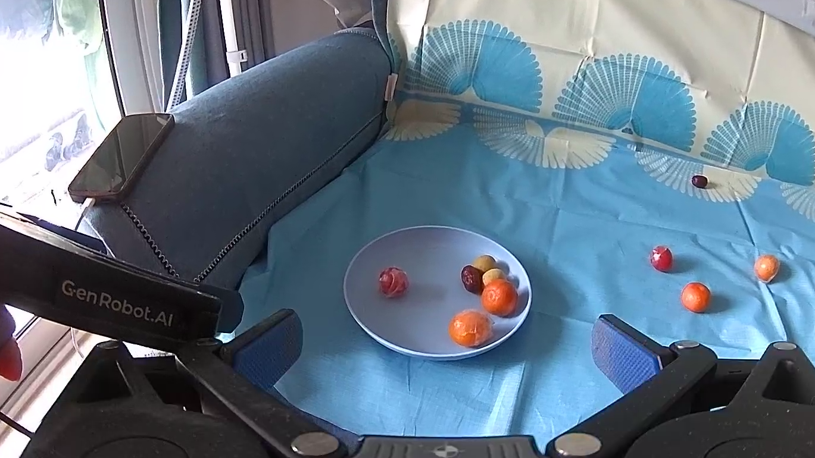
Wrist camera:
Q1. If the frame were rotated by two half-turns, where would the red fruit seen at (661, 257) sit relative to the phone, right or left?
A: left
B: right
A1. B

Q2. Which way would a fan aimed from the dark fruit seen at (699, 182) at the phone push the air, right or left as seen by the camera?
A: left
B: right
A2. A

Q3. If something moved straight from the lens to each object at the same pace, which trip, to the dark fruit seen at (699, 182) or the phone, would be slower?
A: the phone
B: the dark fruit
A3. B

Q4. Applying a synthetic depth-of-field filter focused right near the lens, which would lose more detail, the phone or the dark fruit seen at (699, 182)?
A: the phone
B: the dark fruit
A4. B

